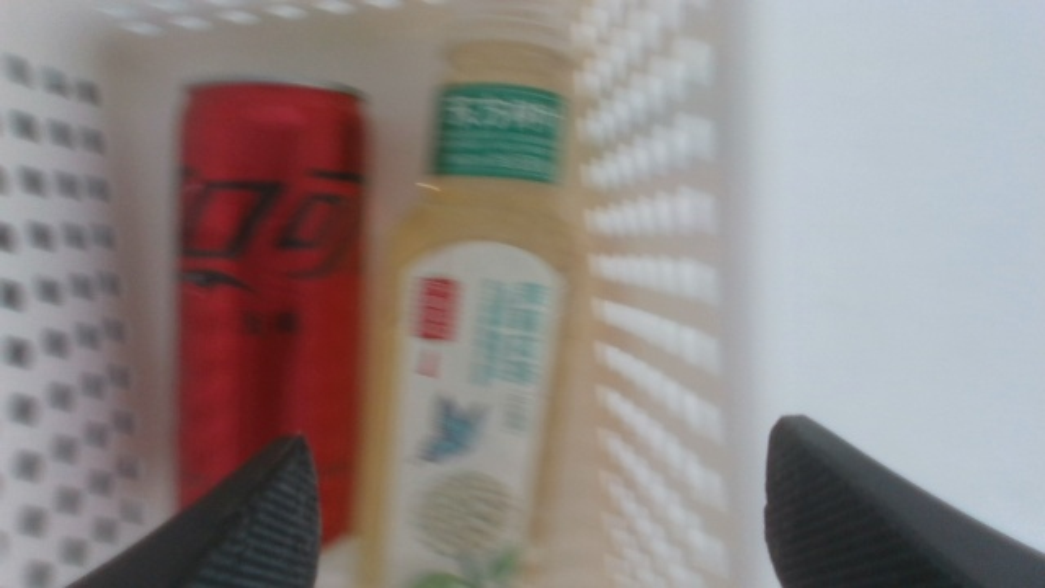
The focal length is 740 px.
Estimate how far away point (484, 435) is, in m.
0.201
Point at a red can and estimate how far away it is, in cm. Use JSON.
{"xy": [273, 154], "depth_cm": 20.8}
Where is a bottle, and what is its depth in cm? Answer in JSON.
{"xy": [477, 301], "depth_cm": 19.6}
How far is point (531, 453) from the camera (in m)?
0.203
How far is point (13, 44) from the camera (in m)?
0.207
